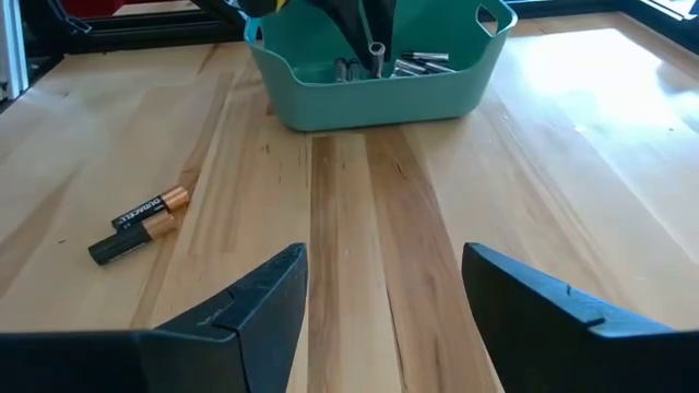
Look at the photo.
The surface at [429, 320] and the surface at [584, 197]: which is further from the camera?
The surface at [584, 197]

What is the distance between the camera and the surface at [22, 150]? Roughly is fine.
31 cm

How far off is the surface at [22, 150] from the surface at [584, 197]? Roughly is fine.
46 cm

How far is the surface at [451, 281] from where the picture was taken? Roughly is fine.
20 cm

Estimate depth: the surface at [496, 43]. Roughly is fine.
26 cm

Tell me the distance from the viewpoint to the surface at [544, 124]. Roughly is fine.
30 cm

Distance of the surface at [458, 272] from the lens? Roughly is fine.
21 cm

